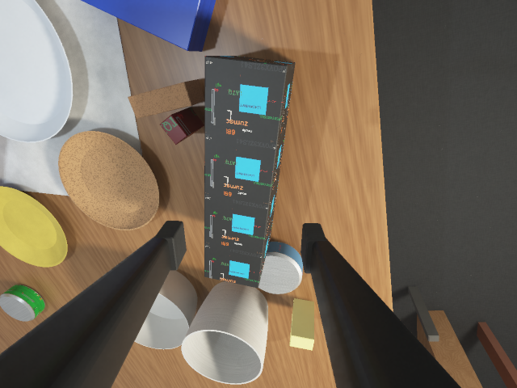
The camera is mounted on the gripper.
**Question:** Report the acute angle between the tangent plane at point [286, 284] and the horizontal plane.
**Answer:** About 0 deg.

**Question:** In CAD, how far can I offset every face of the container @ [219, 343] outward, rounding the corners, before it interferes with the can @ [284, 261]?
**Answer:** About 1.2 inches.

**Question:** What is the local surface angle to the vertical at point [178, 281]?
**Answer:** About 12 deg.

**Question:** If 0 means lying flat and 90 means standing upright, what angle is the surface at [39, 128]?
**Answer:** About 32 deg.

